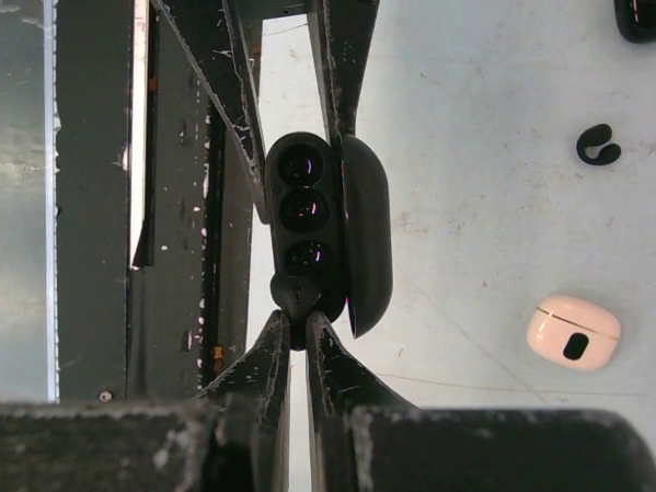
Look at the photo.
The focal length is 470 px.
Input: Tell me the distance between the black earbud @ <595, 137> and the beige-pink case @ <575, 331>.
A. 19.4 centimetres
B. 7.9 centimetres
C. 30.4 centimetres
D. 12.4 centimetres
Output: D
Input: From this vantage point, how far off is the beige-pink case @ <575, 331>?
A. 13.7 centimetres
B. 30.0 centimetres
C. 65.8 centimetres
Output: B
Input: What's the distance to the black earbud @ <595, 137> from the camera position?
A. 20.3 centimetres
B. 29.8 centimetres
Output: B
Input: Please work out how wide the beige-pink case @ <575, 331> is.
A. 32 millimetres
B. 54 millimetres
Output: B
